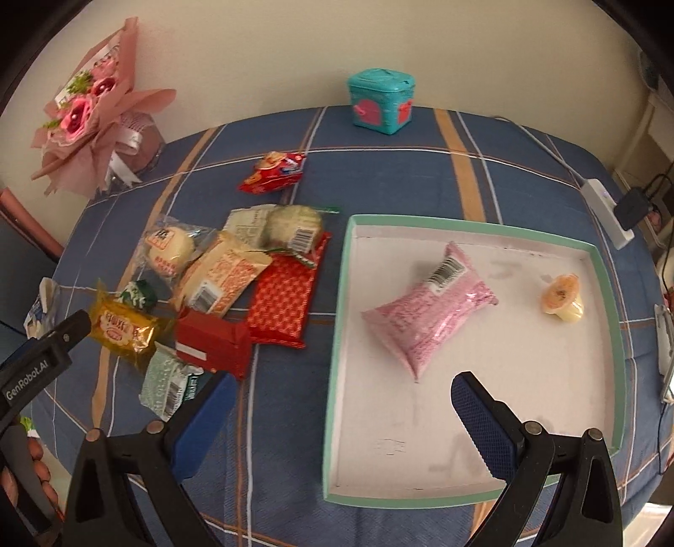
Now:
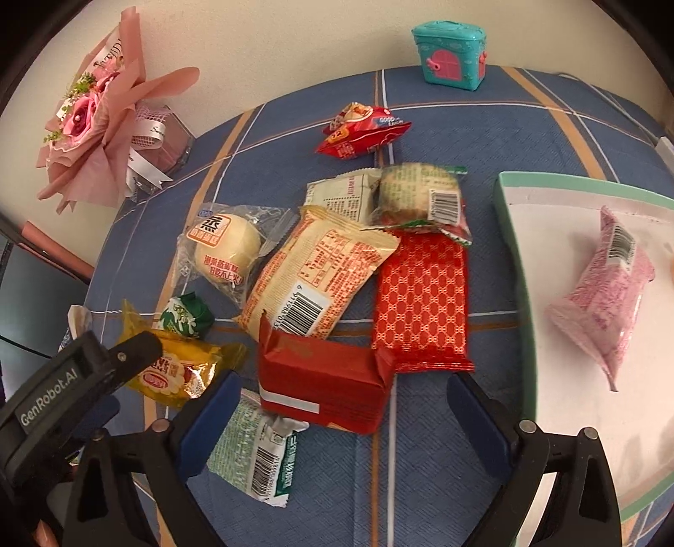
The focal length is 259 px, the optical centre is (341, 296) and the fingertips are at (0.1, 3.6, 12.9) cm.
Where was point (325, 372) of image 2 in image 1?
[207, 332]
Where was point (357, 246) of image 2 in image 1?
[242, 261]
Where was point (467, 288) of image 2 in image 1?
[312, 294]
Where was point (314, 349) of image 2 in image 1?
[205, 319]
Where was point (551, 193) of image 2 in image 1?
[406, 230]
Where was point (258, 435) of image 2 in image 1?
[171, 373]
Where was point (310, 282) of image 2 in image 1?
[212, 281]
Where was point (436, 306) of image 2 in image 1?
[285, 304]
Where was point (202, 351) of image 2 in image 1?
[146, 319]
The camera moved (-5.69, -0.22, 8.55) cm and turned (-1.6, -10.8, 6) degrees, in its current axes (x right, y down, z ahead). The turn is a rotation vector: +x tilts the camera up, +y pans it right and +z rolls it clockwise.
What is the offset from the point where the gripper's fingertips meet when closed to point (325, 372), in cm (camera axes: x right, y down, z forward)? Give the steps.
Same point in image 1: (207, 332)
Lens distortion: too large to triangulate
Depth by eye: about 10.8 cm
Right of the camera = (x - centre x) * depth / focal length = (325 - 341) * 10.8 / 259 = -0.7 cm
Down from the camera = (y - centre y) * depth / focal length = (372 - 296) * 10.8 / 259 = 3.2 cm
From the fingertips = (right, down, depth) - fingertips = (-0.7, 3.2, 10.8) - (0.1, 3.6, 12.9) = (-0.8, -0.4, -2.1) cm
Would closing now pinch that exact spot? yes
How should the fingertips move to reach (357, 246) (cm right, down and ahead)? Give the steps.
Same point in image 1: (242, 261)
Lens distortion: too large to triangulate
Depth by eye: about 13.9 cm
Right of the camera = (x - centre x) * depth / focal length = (357 - 341) * 13.9 / 259 = 0.9 cm
Down from the camera = (y - centre y) * depth / focal length = (246 - 296) * 13.9 / 259 = -2.7 cm
From the fingertips = (right, down, depth) - fingertips = (0.9, -2.7, 13.9) - (0.1, 3.6, 12.9) = (0.8, -6.3, 1.0) cm
Would closing now pinch that exact spot? no
